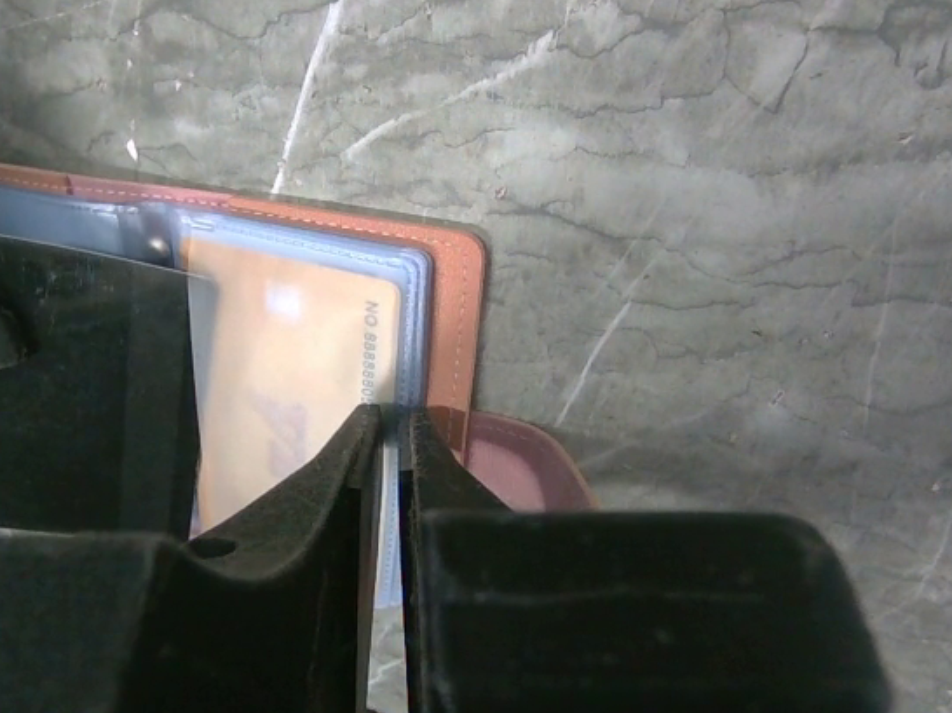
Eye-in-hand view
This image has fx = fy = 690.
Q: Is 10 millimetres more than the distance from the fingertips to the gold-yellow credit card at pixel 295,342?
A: Nope
